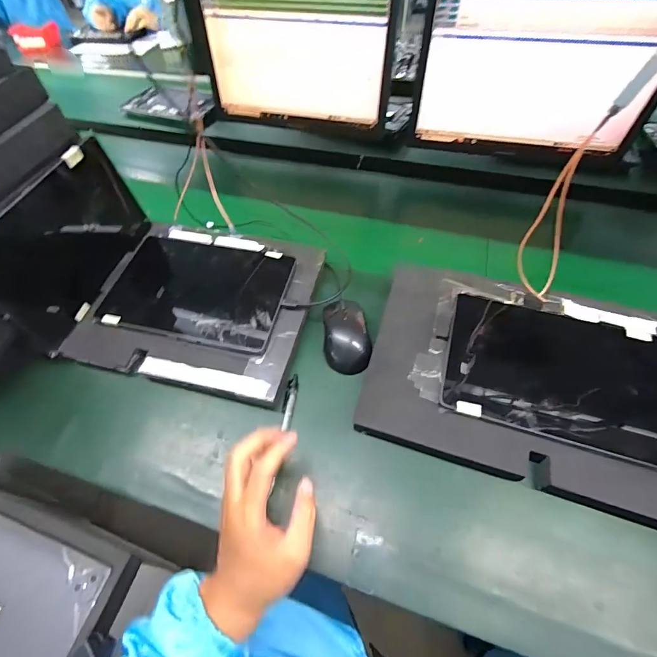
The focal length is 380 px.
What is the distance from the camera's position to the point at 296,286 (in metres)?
0.545

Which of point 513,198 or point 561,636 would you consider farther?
point 513,198

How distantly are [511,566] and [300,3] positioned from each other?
0.842 meters

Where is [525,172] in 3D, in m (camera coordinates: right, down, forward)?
(0.385, -0.309, 0.742)

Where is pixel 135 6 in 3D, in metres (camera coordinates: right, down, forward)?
(-0.672, -1.119, 1.199)

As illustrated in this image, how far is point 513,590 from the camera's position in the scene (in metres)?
0.379

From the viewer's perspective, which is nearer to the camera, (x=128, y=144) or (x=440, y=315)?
(x=440, y=315)

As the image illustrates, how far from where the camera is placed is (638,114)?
0.577 meters

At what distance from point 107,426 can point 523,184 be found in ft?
2.470

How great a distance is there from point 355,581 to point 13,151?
23.13 inches

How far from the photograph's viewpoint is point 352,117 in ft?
2.310

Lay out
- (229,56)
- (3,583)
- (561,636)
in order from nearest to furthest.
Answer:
1. (561,636)
2. (3,583)
3. (229,56)

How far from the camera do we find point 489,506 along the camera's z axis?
415 mm

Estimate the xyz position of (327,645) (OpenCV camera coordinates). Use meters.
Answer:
(-0.004, 0.389, 0.491)

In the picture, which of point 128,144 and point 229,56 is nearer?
point 229,56

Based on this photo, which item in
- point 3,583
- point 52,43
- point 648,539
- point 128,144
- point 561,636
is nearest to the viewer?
point 561,636

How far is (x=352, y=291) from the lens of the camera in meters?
0.563

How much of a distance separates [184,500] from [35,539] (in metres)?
0.237

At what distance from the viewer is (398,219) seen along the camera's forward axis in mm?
835

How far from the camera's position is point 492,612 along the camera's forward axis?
36.4 cm

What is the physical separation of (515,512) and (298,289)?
366 millimetres

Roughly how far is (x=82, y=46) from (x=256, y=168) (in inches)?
43.03

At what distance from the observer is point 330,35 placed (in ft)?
2.057
